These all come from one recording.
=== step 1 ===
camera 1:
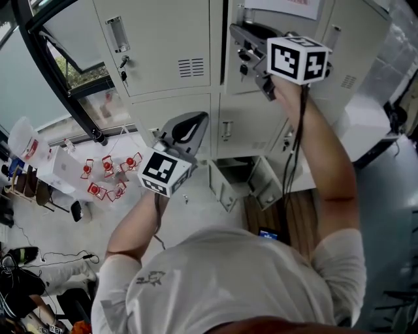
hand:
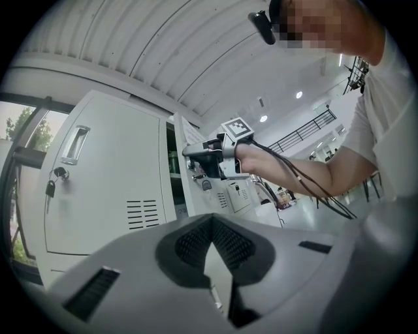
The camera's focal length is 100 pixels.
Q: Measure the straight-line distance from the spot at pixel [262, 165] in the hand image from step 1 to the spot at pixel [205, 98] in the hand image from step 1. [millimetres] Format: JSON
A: {"result_mm": 1539}
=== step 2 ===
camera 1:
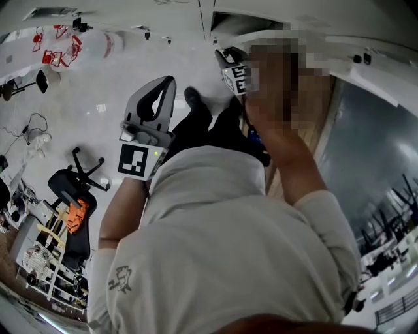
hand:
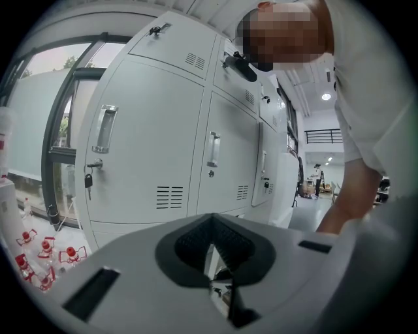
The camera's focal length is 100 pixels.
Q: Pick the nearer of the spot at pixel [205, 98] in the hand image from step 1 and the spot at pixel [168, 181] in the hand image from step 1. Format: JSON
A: {"result": "spot at pixel [168, 181] in the hand image from step 1"}
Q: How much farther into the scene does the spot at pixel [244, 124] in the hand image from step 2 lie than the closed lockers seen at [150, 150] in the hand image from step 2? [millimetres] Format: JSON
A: {"result_mm": 175}
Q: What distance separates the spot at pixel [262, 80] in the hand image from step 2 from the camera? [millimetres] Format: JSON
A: {"result_mm": 494}
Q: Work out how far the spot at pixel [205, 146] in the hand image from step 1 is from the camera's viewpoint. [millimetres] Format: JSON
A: {"result_mm": 253}
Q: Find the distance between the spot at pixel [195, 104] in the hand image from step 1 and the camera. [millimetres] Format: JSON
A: {"result_mm": 1416}
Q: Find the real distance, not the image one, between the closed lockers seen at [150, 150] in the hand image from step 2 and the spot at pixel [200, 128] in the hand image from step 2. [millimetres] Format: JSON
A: {"result_mm": 149}
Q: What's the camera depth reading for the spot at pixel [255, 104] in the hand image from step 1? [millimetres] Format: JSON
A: {"result_mm": 4068}
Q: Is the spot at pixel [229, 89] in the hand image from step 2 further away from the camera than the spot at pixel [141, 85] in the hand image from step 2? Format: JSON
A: {"result": true}
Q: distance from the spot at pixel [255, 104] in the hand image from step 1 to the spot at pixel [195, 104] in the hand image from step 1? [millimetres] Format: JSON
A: {"result_mm": 4106}
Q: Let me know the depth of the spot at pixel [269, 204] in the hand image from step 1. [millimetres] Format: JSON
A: {"result_mm": 879}
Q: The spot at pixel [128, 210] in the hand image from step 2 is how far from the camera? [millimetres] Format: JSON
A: {"result_mm": 178}
